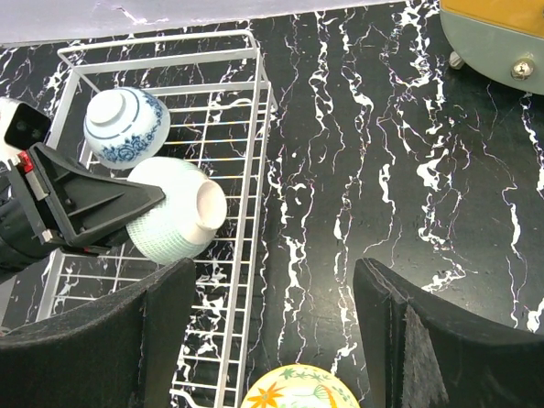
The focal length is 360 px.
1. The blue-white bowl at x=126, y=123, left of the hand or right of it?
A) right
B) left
B
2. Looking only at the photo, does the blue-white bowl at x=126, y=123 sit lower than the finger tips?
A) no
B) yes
A
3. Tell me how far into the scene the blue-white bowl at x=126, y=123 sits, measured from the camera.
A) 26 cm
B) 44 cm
B
